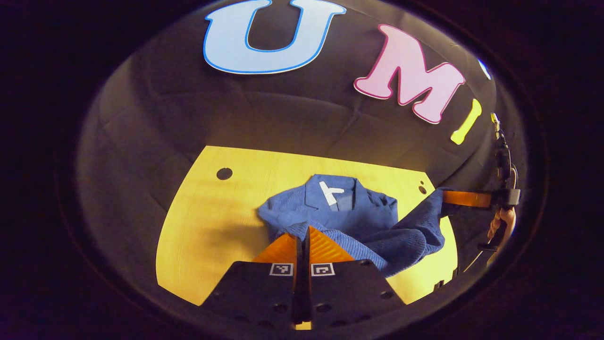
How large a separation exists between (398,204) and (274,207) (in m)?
0.459

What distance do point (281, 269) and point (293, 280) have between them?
1.2cm

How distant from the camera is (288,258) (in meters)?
0.090

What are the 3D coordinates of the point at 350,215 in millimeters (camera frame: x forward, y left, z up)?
(427, -150, -144)

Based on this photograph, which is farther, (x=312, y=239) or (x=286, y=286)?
(x=312, y=239)

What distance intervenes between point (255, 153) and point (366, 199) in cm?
45.2

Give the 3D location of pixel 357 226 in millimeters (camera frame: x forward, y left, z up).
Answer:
(398, -165, -178)

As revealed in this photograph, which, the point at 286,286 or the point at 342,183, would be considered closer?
the point at 286,286

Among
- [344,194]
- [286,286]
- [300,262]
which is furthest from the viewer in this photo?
[344,194]

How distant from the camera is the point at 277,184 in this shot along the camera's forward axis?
0.484 metres

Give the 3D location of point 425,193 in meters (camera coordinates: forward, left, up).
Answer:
(0.559, -0.617, -0.115)

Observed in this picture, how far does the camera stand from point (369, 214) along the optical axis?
43.2 centimetres

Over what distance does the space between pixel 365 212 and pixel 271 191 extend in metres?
0.313

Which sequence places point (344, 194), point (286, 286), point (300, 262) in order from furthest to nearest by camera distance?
point (344, 194) > point (300, 262) > point (286, 286)

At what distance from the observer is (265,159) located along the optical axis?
1.797 feet

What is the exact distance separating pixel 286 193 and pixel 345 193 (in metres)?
0.193

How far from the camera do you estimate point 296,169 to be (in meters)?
0.536

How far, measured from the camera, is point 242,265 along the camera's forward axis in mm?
71

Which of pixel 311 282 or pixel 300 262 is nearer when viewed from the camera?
pixel 311 282

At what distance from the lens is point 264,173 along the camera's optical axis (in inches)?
20.00

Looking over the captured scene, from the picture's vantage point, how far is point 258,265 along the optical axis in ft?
0.239

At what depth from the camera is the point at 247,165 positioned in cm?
51.9

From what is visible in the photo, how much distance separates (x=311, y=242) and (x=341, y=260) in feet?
0.107
